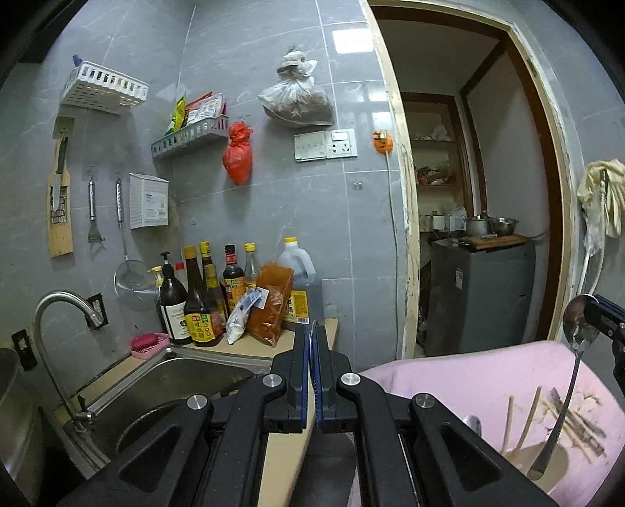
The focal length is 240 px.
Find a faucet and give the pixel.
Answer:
(60, 295)

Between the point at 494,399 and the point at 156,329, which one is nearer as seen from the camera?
the point at 494,399

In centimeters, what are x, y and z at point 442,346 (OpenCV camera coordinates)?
(82.3, 45.9, 126.8)

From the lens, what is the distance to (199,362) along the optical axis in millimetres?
523

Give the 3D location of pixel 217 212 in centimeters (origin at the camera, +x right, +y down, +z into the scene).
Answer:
(-29.5, -19.2, 72.0)

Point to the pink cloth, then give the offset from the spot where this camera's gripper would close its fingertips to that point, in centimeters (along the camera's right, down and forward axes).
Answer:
(469, 374), offset (29.7, 15.6, 21.2)

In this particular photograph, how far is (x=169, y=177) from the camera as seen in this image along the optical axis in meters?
0.699

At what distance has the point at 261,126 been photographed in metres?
0.628

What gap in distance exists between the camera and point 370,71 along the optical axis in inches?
20.58

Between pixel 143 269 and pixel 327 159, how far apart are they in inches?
24.74

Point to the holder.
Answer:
(547, 463)

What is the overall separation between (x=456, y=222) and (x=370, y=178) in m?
1.401

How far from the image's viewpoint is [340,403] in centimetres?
7.0

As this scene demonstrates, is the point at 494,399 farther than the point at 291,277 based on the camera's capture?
No

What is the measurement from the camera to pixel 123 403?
0.349 m

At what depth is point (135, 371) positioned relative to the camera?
44.3 cm

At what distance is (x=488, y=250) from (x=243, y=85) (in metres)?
1.232

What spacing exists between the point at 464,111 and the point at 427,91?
357 millimetres

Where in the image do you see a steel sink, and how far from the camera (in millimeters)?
[188,374], 514 millimeters

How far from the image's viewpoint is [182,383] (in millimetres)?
507
